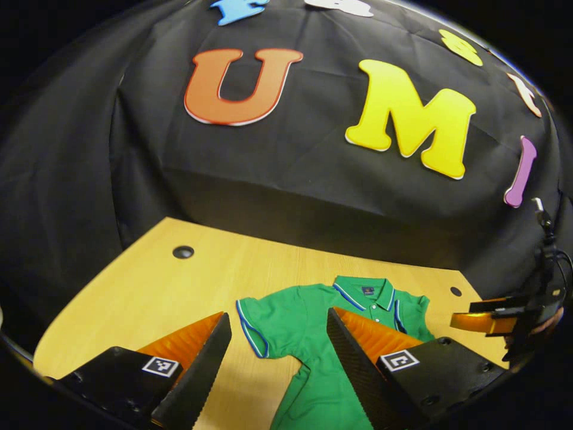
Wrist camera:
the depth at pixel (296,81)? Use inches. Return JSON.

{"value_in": 11.5}

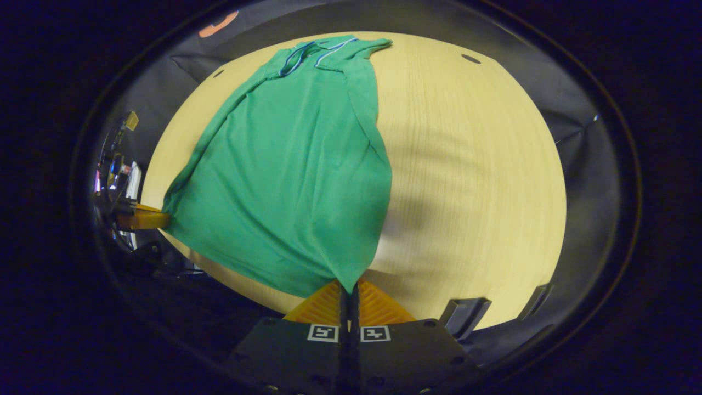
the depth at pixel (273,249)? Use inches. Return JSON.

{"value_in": 6.4}

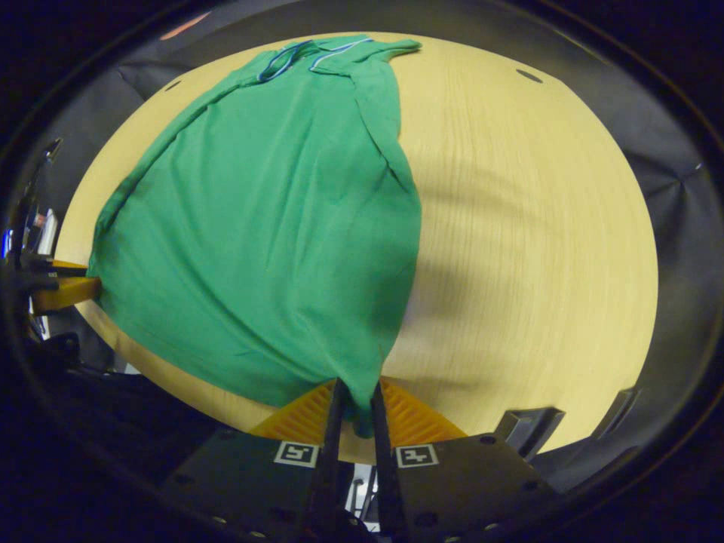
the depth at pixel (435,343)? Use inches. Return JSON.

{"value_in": 5.1}

